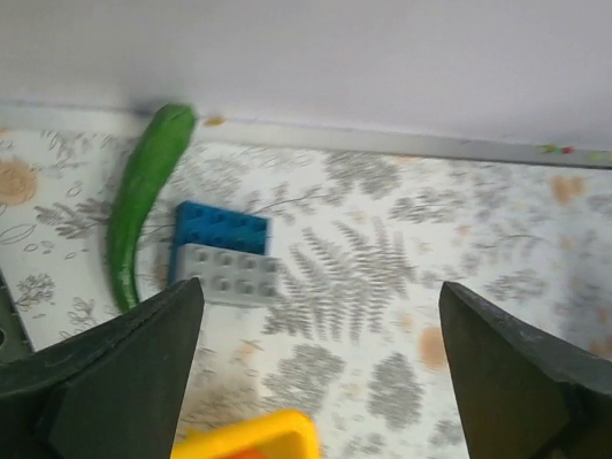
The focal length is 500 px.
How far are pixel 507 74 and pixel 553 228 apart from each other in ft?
0.91

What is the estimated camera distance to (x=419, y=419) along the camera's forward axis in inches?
16.52

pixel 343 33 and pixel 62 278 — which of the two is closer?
pixel 343 33

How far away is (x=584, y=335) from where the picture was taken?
565mm

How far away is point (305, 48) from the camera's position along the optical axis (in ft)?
0.94

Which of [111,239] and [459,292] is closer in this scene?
[459,292]

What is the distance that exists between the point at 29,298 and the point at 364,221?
25.5cm

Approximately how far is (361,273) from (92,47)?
258mm

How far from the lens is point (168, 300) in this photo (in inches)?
4.84

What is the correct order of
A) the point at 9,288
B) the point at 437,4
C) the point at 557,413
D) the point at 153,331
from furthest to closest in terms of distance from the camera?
the point at 9,288
the point at 437,4
the point at 153,331
the point at 557,413

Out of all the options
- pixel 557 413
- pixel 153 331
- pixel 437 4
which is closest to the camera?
pixel 557 413

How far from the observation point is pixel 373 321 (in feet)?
1.35

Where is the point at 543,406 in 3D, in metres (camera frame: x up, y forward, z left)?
(-0.028, 0.077, -0.038)

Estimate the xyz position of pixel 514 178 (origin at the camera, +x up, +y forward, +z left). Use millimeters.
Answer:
(57, 549, -237)

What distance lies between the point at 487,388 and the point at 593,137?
61.2cm

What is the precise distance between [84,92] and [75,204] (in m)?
0.07

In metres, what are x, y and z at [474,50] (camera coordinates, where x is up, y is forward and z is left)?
(0.116, 0.315, -0.109)

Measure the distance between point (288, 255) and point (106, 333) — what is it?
28.3 centimetres

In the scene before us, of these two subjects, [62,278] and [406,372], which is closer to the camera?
[62,278]

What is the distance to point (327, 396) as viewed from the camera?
37.8 cm

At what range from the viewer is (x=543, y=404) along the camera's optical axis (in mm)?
77

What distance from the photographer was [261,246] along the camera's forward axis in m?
0.35

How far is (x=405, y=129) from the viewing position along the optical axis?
471 millimetres
